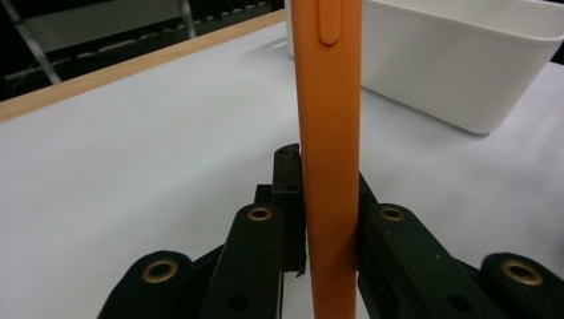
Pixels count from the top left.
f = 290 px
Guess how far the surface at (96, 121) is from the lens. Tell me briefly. Estimated at 30.2 centimeters.
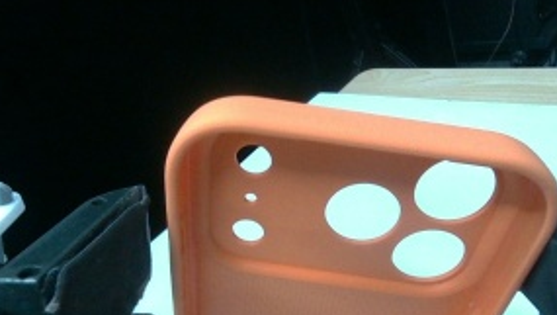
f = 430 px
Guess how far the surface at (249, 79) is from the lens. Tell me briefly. Estimated at 128.2 centimeters.
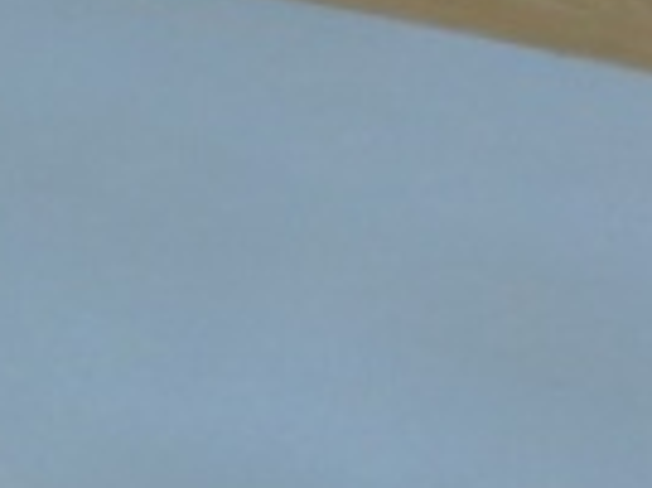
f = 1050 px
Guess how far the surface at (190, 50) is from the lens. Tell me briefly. Estimated at 44.9 centimeters.
